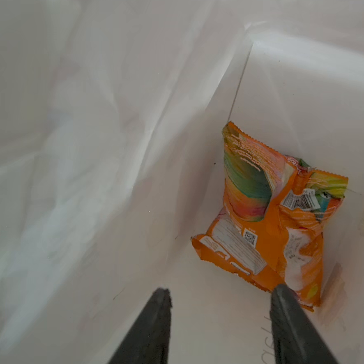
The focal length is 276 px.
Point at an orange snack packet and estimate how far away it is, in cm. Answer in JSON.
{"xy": [273, 216], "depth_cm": 22.0}
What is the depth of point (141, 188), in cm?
17.8
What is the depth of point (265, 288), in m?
0.238
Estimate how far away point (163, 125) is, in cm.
16.9
